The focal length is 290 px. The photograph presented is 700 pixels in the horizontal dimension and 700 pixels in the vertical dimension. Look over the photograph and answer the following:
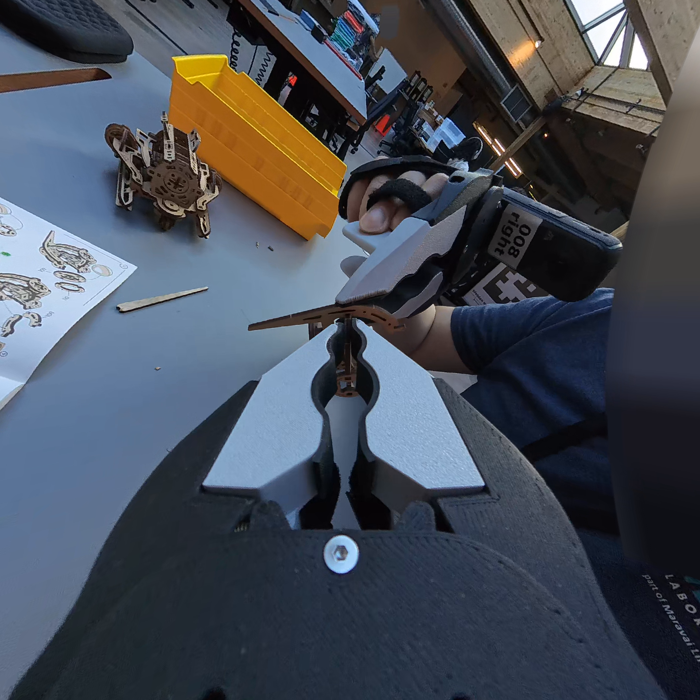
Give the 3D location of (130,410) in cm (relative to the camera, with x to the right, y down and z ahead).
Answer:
(-17.2, 4.8, 23.0)

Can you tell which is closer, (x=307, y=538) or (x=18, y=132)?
(x=307, y=538)

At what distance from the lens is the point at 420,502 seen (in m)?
0.06

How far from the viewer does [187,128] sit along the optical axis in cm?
44.0

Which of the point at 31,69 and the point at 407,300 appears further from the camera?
the point at 31,69

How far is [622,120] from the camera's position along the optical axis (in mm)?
4741

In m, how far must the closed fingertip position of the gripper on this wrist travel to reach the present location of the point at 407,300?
0.05

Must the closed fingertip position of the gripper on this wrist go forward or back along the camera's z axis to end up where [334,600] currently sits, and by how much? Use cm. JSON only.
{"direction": "back", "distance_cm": 10.8}

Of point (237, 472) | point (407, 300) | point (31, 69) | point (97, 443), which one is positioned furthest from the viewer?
point (31, 69)

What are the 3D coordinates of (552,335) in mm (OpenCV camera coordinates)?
(252, -17, 366)

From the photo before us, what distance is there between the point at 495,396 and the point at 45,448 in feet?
1.43

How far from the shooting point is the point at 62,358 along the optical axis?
0.22 meters

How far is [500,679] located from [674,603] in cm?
31.6

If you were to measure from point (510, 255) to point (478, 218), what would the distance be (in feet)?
0.17

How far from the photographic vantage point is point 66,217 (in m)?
0.28

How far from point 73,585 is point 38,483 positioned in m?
0.06

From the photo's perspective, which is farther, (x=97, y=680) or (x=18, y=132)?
(x=18, y=132)

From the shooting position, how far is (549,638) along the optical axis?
0.04m

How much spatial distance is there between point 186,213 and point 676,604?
581 millimetres

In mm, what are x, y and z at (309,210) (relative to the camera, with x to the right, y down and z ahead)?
(-72, -246, 518)

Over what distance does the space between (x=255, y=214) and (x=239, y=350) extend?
293 millimetres

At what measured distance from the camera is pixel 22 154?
0.29m

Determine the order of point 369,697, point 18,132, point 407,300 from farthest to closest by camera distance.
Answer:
1. point 18,132
2. point 407,300
3. point 369,697

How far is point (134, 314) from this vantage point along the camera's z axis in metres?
0.27

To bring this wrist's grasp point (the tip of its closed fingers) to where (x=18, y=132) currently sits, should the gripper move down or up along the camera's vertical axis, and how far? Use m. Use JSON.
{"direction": "up", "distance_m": 0.210}

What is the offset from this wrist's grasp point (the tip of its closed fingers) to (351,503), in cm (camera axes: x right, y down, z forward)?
(0.2, 17.7, 15.8)

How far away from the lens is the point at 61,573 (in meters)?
0.17
